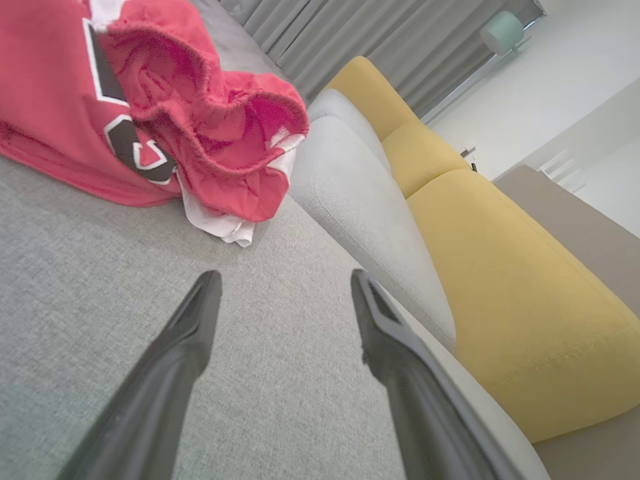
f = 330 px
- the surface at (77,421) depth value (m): 0.12
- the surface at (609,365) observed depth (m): 0.73
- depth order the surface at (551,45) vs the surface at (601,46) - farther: surface at (551,45)
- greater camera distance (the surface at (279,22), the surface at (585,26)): surface at (279,22)
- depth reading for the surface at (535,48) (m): 2.82
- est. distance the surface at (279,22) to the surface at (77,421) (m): 3.84
